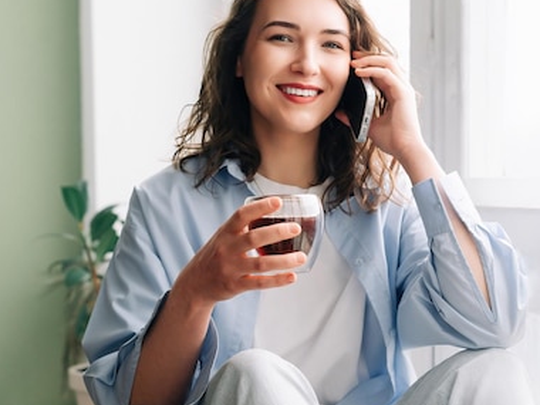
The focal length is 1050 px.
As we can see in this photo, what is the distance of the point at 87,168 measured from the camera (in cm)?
303

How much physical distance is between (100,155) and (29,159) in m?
0.23

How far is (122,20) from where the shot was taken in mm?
2981

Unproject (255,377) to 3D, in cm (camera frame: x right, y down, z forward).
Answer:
(-2, 21, 125)

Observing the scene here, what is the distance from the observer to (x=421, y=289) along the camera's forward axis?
1.57m

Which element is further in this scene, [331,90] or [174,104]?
[174,104]

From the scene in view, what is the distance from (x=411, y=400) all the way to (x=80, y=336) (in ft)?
5.34

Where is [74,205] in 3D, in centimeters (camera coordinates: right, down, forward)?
(-50, 1, 269)

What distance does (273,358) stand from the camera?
1280 millimetres

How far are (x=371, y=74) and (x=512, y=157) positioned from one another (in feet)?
1.36

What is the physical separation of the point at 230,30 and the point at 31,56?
1418 mm

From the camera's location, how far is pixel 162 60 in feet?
9.98

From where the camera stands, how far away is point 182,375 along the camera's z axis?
56.3 inches

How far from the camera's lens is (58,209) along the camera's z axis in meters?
3.05

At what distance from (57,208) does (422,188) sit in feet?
5.72

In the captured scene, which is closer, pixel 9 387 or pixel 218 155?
pixel 218 155

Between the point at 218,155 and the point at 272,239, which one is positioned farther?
the point at 218,155

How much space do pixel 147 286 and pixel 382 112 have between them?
0.48 meters

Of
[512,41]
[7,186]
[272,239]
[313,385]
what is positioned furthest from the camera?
[7,186]

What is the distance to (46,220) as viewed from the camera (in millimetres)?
3038

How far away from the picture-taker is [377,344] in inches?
64.7

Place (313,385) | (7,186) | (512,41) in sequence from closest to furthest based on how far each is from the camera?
(313,385)
(512,41)
(7,186)

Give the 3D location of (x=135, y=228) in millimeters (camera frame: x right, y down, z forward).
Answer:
(-204, 39, 1607)
